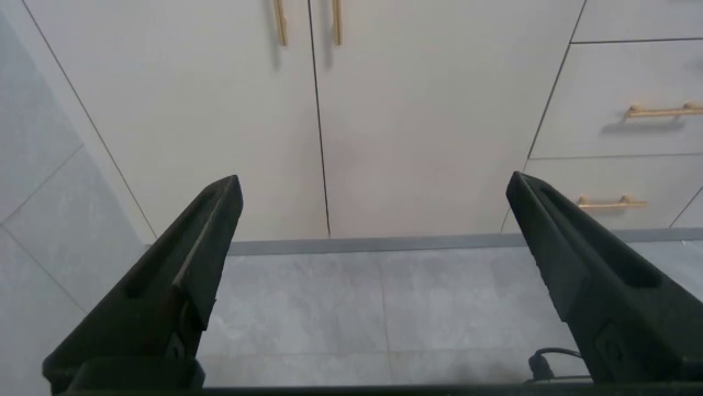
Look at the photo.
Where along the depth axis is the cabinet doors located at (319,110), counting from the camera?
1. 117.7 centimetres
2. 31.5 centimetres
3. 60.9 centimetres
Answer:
3
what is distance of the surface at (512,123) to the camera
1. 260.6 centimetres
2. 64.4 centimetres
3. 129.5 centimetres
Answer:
2
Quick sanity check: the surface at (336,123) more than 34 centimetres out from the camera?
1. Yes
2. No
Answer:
1
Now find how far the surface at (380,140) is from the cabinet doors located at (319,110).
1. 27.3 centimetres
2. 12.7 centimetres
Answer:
2
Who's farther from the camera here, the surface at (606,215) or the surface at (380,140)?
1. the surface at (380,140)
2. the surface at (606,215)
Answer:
2
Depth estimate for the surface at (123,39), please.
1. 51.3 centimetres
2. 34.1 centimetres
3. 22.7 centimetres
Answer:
1
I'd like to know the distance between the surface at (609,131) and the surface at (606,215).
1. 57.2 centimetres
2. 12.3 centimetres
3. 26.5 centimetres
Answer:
3
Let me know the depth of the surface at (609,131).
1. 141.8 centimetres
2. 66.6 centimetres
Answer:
2
